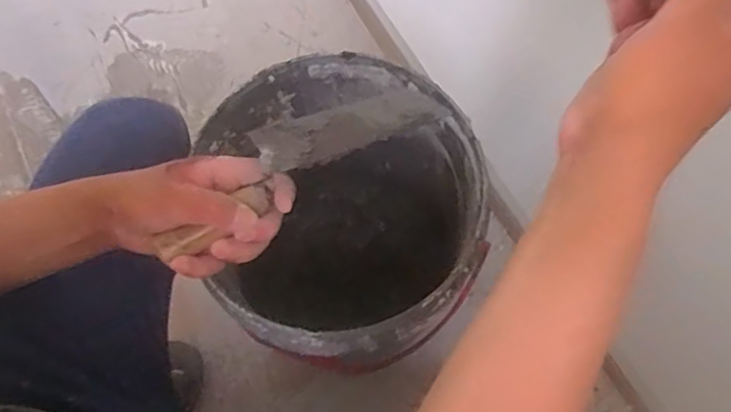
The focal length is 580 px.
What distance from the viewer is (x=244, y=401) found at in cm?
83.1

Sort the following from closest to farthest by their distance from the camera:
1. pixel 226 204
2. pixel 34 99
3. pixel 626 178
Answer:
1. pixel 626 178
2. pixel 226 204
3. pixel 34 99

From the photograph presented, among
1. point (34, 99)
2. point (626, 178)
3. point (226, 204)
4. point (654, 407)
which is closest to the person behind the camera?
point (626, 178)

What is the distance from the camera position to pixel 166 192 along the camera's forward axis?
1.355ft

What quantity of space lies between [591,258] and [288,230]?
2.144 ft

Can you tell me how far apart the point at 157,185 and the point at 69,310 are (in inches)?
7.78

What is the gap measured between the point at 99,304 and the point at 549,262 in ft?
1.41

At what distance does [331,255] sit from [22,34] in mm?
722

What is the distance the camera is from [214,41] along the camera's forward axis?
1.06 metres

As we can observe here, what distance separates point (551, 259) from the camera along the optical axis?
0.929 feet

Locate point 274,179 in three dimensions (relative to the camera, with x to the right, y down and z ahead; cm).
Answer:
(-7.0, -2.0, 44.1)

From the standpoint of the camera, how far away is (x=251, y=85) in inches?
24.24

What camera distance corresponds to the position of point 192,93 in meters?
1.06

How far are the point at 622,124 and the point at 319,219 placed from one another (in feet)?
2.16

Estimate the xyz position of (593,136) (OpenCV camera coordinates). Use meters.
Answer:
(0.105, -0.032, 0.266)

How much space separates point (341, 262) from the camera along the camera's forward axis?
83.7cm

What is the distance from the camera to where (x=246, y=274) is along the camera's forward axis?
863 mm

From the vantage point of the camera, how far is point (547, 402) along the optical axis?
0.912 feet

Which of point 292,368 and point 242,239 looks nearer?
point 242,239

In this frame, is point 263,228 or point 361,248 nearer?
point 263,228

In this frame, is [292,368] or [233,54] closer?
[292,368]

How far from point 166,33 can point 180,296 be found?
1.684 feet

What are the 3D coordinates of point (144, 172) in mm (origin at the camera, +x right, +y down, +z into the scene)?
(-164, -25, 429)
